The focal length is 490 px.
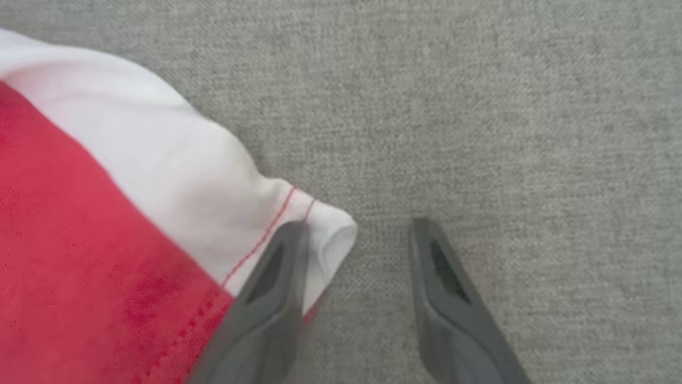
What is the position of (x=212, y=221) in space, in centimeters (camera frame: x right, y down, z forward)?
(-2.7, 0.6, 10.3)

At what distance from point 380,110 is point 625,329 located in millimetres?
69

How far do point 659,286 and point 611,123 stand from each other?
0.036 meters

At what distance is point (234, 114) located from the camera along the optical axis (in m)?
0.113

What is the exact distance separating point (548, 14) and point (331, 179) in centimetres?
6.2

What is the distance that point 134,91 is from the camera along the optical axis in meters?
0.115

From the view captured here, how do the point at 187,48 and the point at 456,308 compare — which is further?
the point at 187,48

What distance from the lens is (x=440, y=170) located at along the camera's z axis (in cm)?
10.4

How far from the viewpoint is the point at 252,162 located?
10.9 cm

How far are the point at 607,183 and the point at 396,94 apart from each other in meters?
0.049

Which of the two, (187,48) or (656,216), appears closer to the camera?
(656,216)

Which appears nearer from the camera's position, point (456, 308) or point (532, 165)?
point (456, 308)

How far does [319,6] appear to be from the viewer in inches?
4.58

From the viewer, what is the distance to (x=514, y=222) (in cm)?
9.9

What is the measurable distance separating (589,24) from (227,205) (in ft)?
0.293

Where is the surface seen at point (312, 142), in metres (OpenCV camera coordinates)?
(-0.006, -0.011, 0.109)

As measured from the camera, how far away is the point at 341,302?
101mm

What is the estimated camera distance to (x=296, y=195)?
105mm

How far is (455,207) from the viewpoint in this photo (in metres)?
0.101

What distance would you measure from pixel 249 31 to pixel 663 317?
0.110 metres

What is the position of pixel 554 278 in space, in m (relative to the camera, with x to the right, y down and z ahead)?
(0.044, 0.018, 0.095)
